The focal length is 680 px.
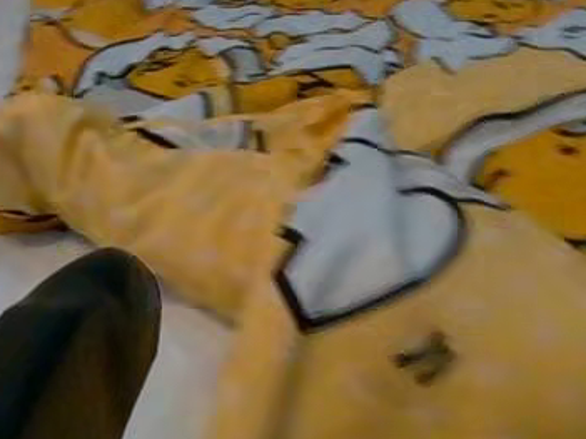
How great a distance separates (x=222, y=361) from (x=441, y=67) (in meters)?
0.353

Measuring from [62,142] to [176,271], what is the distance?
103mm

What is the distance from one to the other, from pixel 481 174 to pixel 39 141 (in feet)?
0.825

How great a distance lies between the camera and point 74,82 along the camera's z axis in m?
0.629

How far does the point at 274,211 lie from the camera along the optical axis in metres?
0.335

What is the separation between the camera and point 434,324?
0.850 ft

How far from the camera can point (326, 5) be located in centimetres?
79.1

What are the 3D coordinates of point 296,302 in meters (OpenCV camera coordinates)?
(0.001, 0.032, 0.264)

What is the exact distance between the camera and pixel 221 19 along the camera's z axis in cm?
77.8

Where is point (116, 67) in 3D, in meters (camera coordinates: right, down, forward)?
(-0.167, -0.143, 0.653)

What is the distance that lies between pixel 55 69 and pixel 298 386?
0.520m

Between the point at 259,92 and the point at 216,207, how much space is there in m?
0.202

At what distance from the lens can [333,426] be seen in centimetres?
24.5

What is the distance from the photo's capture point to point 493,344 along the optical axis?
255mm

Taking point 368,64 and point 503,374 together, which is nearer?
point 503,374

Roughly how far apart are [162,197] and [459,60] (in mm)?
325

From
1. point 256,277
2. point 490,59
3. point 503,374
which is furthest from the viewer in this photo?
point 490,59

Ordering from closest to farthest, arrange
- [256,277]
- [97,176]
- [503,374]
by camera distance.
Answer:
[503,374]
[256,277]
[97,176]

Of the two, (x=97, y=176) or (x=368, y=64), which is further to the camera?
(x=368, y=64)

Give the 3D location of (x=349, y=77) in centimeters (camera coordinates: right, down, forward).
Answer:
(4.7, -11.7, 56.3)

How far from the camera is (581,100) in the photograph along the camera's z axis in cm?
45.6

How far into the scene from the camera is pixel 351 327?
0.257 m
